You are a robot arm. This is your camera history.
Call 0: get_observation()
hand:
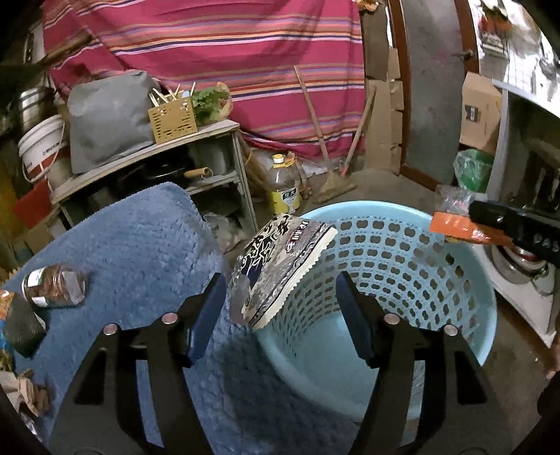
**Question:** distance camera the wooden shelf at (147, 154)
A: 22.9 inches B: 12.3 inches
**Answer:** A

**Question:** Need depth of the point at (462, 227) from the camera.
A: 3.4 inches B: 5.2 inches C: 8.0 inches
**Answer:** B

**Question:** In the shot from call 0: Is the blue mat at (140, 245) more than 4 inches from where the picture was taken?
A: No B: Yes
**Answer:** B

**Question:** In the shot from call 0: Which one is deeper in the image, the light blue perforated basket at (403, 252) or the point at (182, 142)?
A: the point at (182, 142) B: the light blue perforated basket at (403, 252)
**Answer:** A

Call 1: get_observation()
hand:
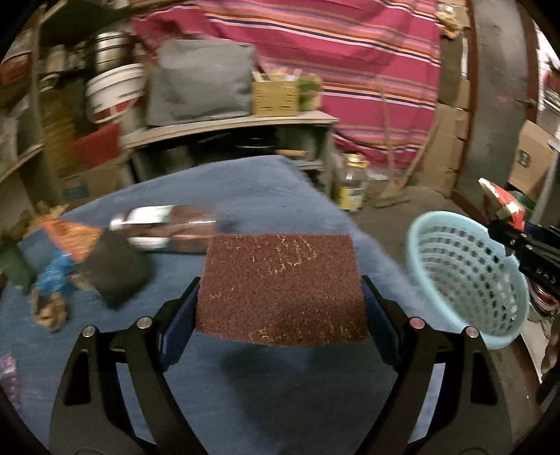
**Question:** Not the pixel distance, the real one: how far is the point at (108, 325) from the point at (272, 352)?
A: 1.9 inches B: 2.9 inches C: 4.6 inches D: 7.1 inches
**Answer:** D

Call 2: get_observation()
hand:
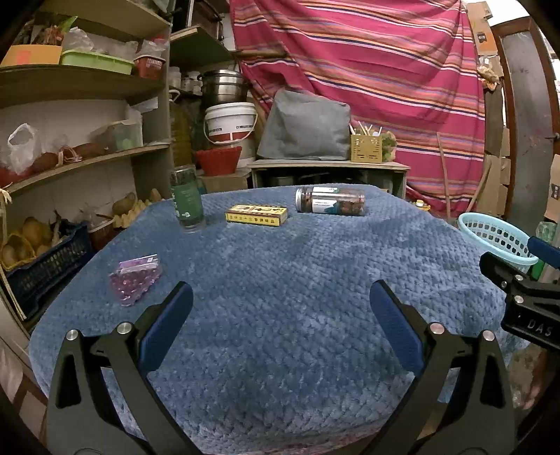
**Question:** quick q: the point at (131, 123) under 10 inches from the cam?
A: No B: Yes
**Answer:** A

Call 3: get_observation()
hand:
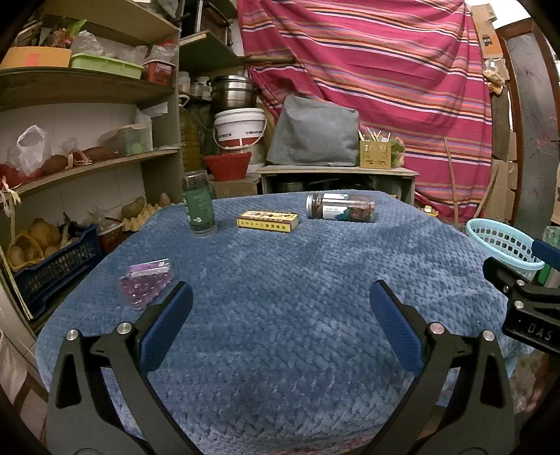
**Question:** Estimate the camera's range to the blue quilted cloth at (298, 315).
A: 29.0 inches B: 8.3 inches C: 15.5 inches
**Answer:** B

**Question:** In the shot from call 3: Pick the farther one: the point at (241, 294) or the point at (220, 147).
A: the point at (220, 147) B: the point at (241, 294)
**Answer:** A

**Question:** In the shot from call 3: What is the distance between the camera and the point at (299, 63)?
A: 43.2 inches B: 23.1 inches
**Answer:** A

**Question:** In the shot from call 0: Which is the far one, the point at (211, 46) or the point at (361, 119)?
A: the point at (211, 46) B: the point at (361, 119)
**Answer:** B

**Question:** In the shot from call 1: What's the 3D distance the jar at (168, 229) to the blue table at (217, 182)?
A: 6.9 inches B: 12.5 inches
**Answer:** A

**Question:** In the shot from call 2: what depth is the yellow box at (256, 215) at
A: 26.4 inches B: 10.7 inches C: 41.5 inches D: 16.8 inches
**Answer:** D

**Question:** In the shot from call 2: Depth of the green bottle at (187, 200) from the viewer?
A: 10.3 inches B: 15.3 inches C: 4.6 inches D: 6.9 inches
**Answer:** B

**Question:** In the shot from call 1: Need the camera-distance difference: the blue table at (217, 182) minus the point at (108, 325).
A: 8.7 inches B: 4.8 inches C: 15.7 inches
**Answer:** A

